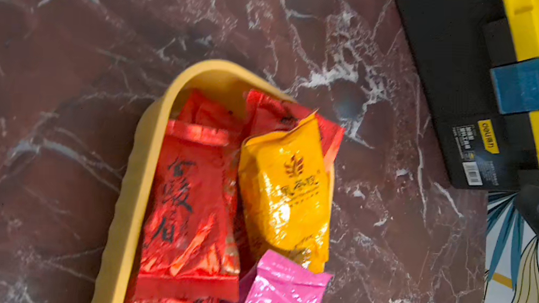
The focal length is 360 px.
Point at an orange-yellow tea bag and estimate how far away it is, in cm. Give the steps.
Location: (283, 177)
Opposite edges: (243, 205), (329, 190)
Size in pixels = sqrt((329 - 243)^2 + (205 - 190)^2) = 87 px
Actual size: about 5.7 cm
Distance from the camera = focal length * actual size / size in pixels = 360 * 5.7 / 87 = 23.6 cm
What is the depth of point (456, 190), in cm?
63.8
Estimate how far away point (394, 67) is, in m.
0.521
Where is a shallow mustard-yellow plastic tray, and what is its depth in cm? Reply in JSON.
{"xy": [218, 78], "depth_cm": 24.4}
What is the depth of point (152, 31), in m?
0.277
